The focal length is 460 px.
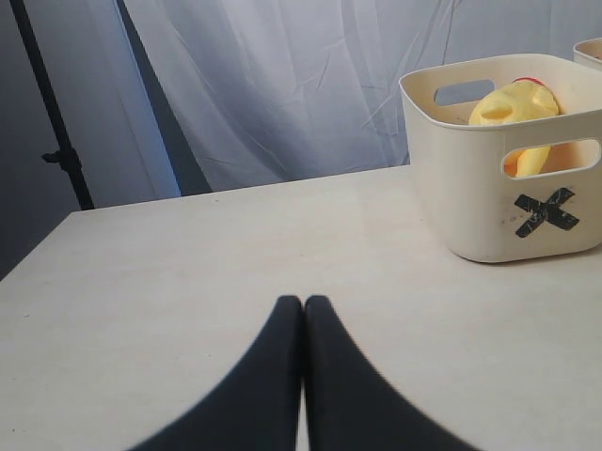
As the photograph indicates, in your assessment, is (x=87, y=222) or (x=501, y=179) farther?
(x=87, y=222)

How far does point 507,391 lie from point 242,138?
2.407 feet

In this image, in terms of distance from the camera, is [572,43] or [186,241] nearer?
[186,241]

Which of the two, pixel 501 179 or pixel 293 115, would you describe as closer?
pixel 501 179

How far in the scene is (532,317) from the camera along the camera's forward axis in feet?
1.243

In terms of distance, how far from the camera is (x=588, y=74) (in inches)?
18.52

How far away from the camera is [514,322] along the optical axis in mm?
376

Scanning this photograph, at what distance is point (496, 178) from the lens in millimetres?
394

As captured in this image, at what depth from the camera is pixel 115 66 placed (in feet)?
3.188

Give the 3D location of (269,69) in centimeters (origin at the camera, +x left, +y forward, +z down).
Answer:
(5.3, 81.3, -23.5)

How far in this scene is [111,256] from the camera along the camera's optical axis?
589 millimetres

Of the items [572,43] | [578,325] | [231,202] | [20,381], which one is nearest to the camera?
[578,325]

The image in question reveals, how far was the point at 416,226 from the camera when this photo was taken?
1.733 ft

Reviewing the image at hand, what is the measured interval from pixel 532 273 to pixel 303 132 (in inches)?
20.60

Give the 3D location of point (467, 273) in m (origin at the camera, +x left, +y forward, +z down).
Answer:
(-0.158, 0.440, 0.066)

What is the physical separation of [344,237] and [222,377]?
219 millimetres

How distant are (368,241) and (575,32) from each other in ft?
1.670

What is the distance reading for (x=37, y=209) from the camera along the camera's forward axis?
1.052 metres

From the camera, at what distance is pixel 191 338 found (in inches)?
16.77

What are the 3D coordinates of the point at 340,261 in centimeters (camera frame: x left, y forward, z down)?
(-4.3, 49.2, 6.1)

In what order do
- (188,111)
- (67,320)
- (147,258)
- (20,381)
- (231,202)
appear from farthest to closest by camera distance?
(188,111), (231,202), (147,258), (67,320), (20,381)

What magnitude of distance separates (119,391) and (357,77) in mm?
597

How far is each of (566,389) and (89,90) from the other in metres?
1.011
